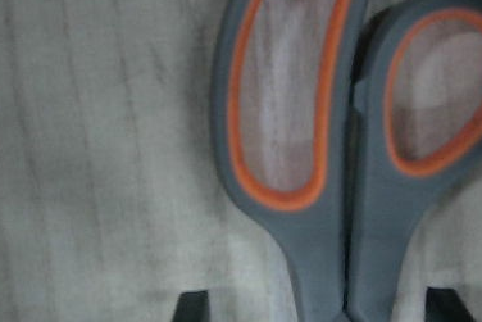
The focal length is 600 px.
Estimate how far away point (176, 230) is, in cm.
15.9
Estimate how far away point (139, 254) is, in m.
0.16
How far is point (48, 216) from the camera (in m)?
0.16
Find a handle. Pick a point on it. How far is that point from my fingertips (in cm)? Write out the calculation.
Where the fingertips would meet: at (315, 321), depth ≈ 16.0 cm
Handle: at (304, 216), depth ≈ 14.9 cm
Ahead = object depth - fingertip depth = 14.9 - 16.0 = -1.1 cm
Right of the fingertips ≈ -0.4 cm
Down from the fingertips ≈ -3.0 cm
Distance = √(ahead² + right² + down²) = √((-1.1)² + (-0.4)² + (-3.0)²) = 3.2 cm
